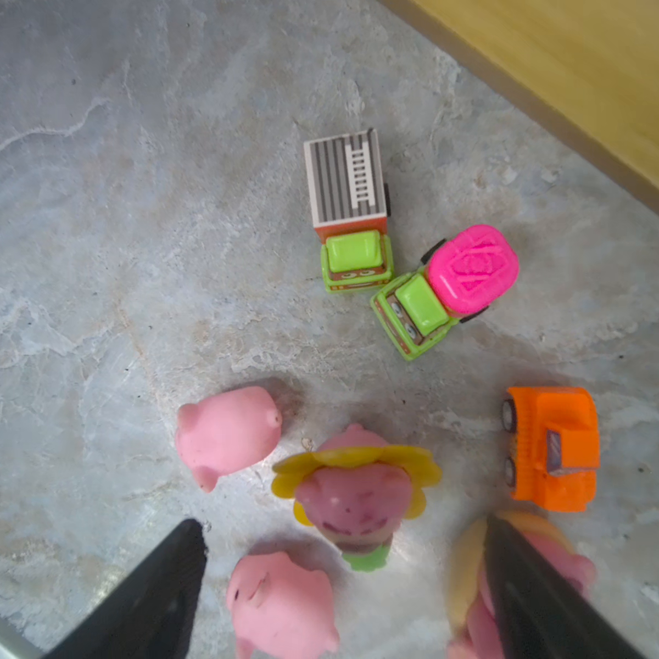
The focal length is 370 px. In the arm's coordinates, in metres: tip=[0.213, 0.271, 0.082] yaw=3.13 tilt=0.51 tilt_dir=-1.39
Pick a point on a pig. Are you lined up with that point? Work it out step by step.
Pig: pixel (282, 606)
Where the gripper would land: (345, 512)
Error right in the image: about -0.026 m
Error up in the image: about -0.047 m
Image right, in the arm's axes = (cos(yaw), sin(yaw)) = (cos(3.13), sin(3.13)) = (-1.000, 0.012)
Image up, in the arm's axes = (-sin(yaw), cos(yaw)) = (-0.012, -1.000)
Move = error right * image right + error up * image up = -0.026 * (-1.000, 0.012) + (-0.047) * (-0.012, -1.000) = (0.027, 0.047) m
New position = tip + move = (0.213, 0.271) + (0.027, 0.047) = (0.240, 0.318) m
Distance to move = sqrt(0.027^2 + 0.047^2) = 0.054 m
Lined up (within 0.02 m)? 0.054 >= 0.02, so no
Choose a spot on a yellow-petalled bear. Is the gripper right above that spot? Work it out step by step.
Yellow-petalled bear: pixel (355, 491)
Where the gripper would land: (345, 512)
Error right in the image: about 0.003 m
Error up in the image: about 0.006 m
Image right, in the arm's axes = (cos(yaw), sin(yaw)) = (cos(3.13), sin(3.13)) = (-1.000, 0.012)
Image up, in the arm's axes = (-sin(yaw), cos(yaw)) = (-0.012, -1.000)
Move = error right * image right + error up * image up = 0.003 * (-1.000, 0.012) + 0.006 * (-0.012, -1.000) = (-0.003, -0.006) m
New position = tip + move = (0.213, 0.271) + (-0.003, -0.006) = (0.210, 0.265) m
Distance to move = sqrt((-0.003)^2 + (-0.006)^2) = 0.007 m
Lined up (within 0.02 m)? 0.007 < 0.02, so yes
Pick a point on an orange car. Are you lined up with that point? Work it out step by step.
Orange car: pixel (552, 447)
Where the gripper would land: (345, 512)
Error right in the image: about 0.071 m
Error up in the image: about 0.013 m
Image right, in the arm's axes = (cos(yaw), sin(yaw)) = (cos(3.13), sin(3.13)) = (-1.000, 0.012)
Image up, in the arm's axes = (-sin(yaw), cos(yaw)) = (-0.012, -1.000)
Move = error right * image right + error up * image up = 0.071 * (-1.000, 0.012) + 0.013 * (-0.012, -1.000) = (-0.071, -0.012) m
New position = tip + move = (0.213, 0.271) + (-0.071, -0.012) = (0.142, 0.259) m
Distance to move = sqrt((-0.071)^2 + (-0.012)^2) = 0.072 m
Lined up (within 0.02 m)? 0.072 >= 0.02, so no
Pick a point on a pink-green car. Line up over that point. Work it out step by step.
Pink-green car: pixel (448, 291)
Where the gripper would land: (345, 512)
Error right in the image: about 0.034 m
Error up in the image: about 0.063 m
Image right, in the arm's axes = (cos(yaw), sin(yaw)) = (cos(3.13), sin(3.13)) = (-1.000, 0.012)
Image up, in the arm's axes = (-sin(yaw), cos(yaw)) = (-0.012, -1.000)
Move = error right * image right + error up * image up = 0.034 * (-1.000, 0.012) + 0.063 * (-0.012, -1.000) = (-0.035, -0.063) m
New position = tip + move = (0.213, 0.271) + (-0.035, -0.063) = (0.178, 0.208) m
Distance to move = sqrt((-0.035)^2 + (-0.063)^2) = 0.072 m
Lined up before the move (within 0.02 m)? 0.072 >= 0.02, so no
